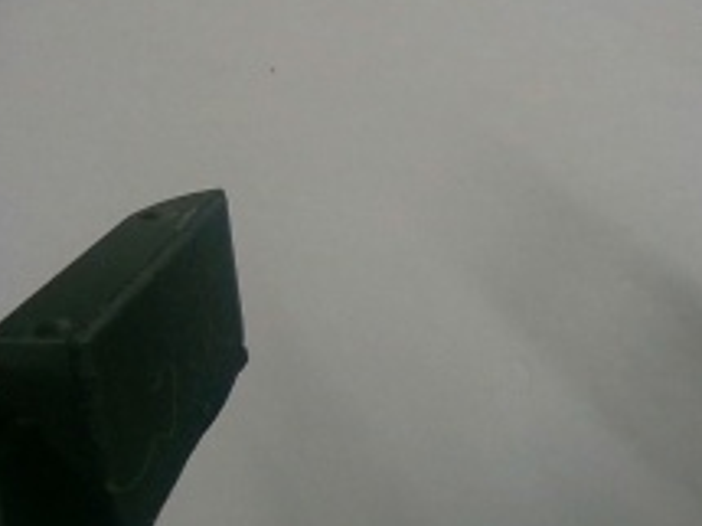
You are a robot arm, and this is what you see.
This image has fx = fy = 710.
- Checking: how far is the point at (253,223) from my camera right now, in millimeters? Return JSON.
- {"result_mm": 180}
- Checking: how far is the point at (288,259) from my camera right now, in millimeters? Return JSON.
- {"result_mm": 172}
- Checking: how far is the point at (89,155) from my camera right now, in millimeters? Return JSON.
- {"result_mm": 218}
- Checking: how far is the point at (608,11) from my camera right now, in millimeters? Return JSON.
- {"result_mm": 156}
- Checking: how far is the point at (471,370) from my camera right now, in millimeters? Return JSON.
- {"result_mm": 141}
